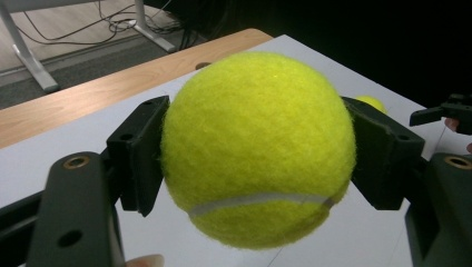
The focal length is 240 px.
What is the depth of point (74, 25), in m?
1.891
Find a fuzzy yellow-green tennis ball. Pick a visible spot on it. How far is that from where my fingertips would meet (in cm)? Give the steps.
Where the fingertips would meet: pixel (246, 123), depth ≈ 10.8 cm
Fuzzy yellow-green tennis ball: pixel (257, 146), depth ≈ 5.2 cm
Ahead = object depth − fingertip depth = 5.2 − 10.8 = -5.6 cm
Right of the fingertips ≈ 0.0 cm
Down from the fingertips ≈ 0.7 cm
Straight-line distance = √(ahead² + right² + down²) = √((-5.6)² + 0.0² + 0.7²) = 5.6 cm
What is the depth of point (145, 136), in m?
0.075
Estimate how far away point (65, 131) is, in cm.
31.2
